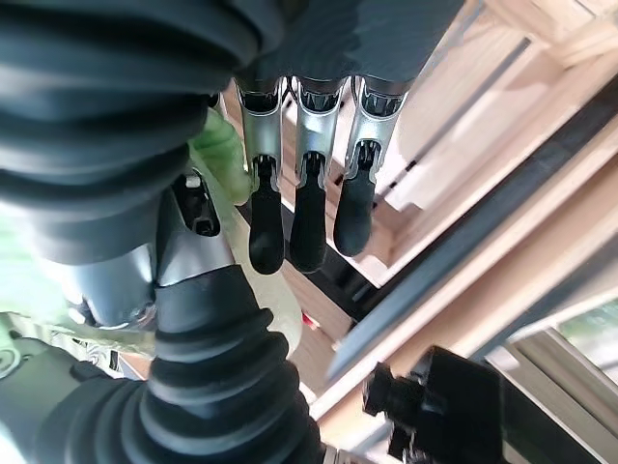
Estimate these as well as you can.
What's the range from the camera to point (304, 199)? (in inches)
Depth: 5.8 in.
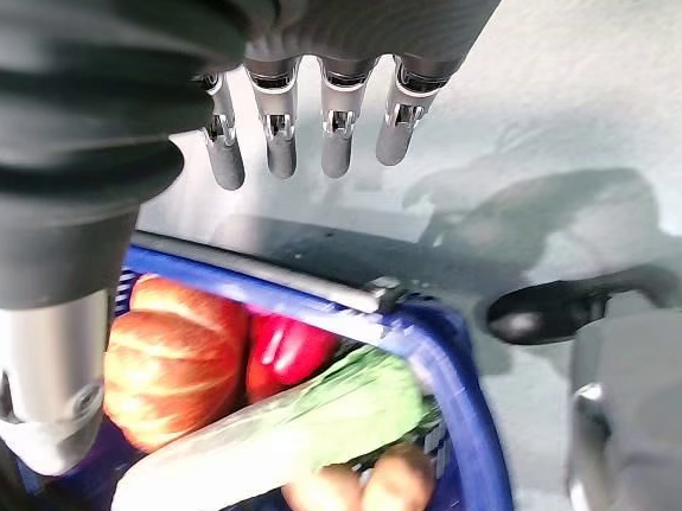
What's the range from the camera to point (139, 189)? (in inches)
Depth: 2.4 in.
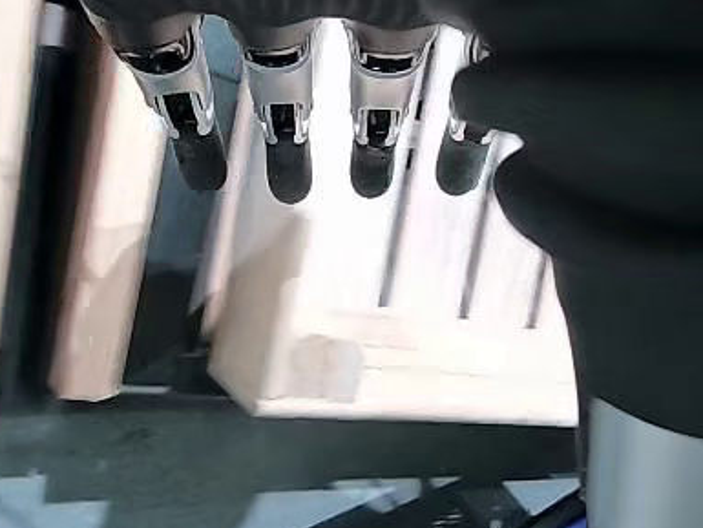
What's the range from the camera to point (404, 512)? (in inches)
Depth: 29.1 in.
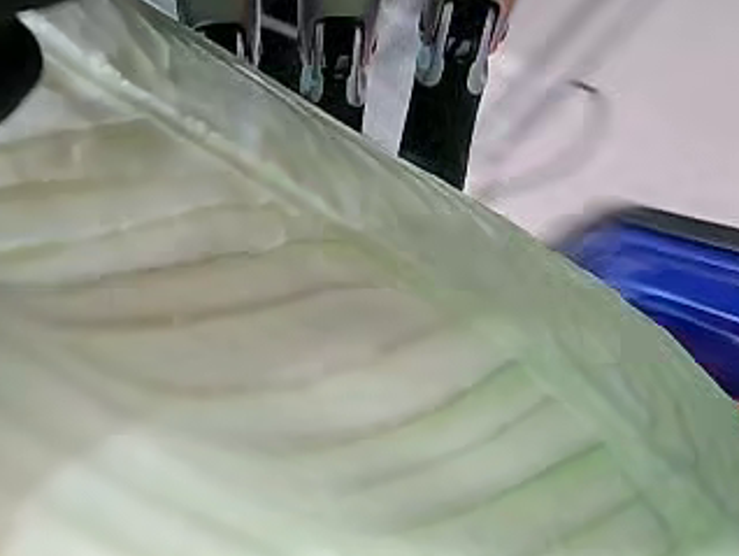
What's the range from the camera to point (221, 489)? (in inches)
Depth: 6.2 in.
